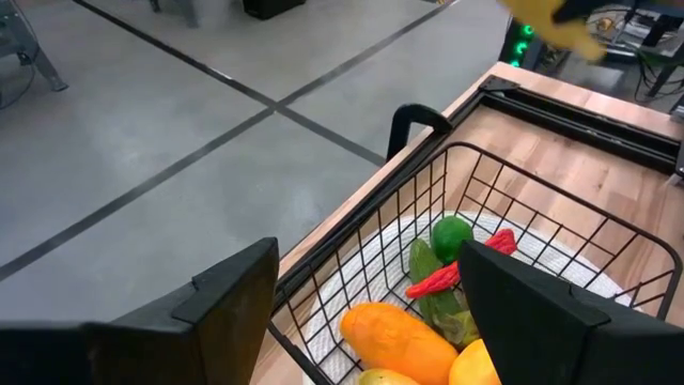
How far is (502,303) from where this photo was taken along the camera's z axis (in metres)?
0.083

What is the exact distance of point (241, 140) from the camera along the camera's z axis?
1974 mm

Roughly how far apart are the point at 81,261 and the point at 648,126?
1.872 m

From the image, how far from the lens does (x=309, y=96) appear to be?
2.279m

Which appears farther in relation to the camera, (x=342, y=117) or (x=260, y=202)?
(x=342, y=117)

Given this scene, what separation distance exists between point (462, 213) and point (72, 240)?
171.9cm

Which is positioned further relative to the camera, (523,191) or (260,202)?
(260,202)

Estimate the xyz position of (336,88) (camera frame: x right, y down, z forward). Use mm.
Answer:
(-55, -729, 2351)

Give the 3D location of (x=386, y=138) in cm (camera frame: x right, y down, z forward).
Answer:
(23.9, -32.5, 197.2)

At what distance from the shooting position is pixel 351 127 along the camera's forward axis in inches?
80.63

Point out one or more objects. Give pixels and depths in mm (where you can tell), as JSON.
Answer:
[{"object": "orange mango", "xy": [401, 337], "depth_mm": 297}, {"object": "red chilli", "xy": [452, 271]}]

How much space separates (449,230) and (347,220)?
12.7 centimetres

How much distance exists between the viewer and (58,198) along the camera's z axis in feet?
5.484

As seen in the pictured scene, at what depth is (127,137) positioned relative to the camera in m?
1.992

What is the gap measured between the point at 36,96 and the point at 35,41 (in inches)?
13.67

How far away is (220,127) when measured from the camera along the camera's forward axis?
205.2 centimetres

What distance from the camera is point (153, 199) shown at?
5.469ft

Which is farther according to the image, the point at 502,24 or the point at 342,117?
the point at 502,24
